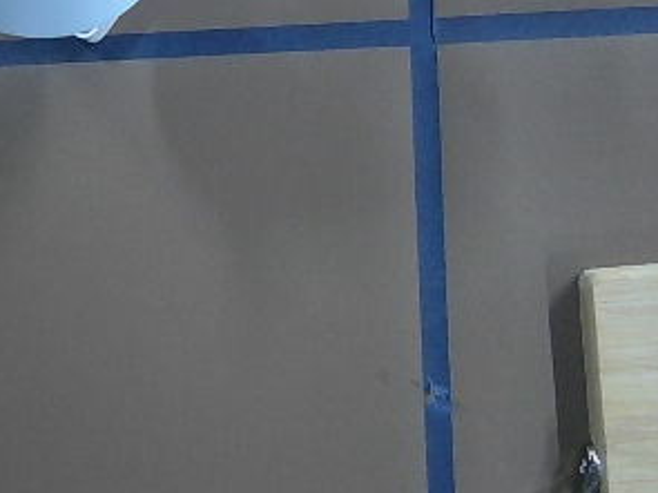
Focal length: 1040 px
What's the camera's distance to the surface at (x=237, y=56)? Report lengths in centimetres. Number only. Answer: 37.3
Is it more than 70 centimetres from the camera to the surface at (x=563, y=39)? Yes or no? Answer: No.
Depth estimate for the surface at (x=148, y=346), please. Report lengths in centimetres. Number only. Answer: 37.7
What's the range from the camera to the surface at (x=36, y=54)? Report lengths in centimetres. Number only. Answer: 37.2
